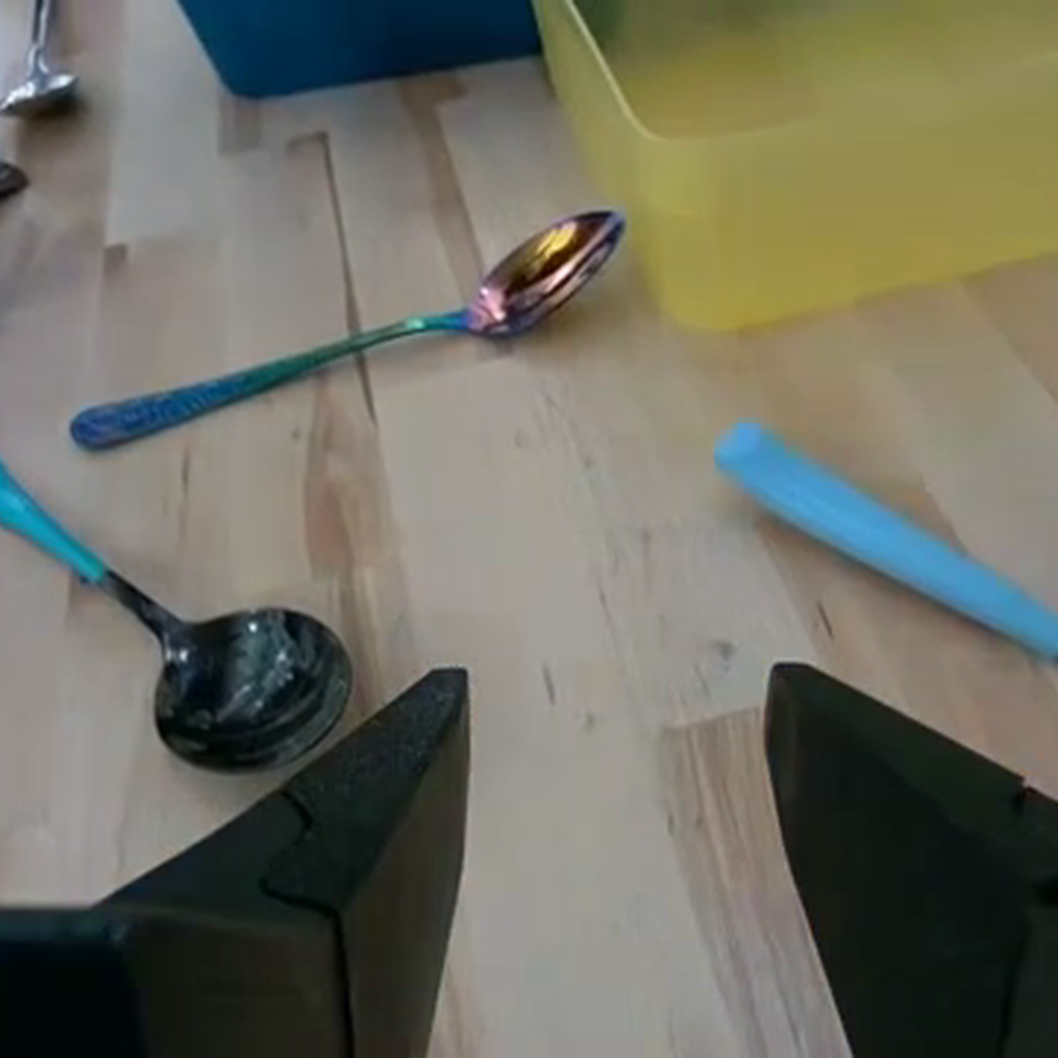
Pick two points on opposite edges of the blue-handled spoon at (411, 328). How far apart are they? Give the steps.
Real span ≈ 16.1 cm
Opposite edges: (108, 449), (616, 247)
Apparent span = √((616 - 108)² + (449 - 247)²) = 547 px
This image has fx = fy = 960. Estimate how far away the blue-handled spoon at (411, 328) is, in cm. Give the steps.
Distance = focal length × real span / apparent span = 960 × 16.1 / 547 = 28.3 cm
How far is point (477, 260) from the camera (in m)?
0.31
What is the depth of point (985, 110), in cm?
23.2
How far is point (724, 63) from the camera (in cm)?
36.9
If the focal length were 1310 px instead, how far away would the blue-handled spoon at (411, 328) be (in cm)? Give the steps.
Distance = focal length × real span / apparent span = 1310 × 16.1 / 547 = 38.6 cm
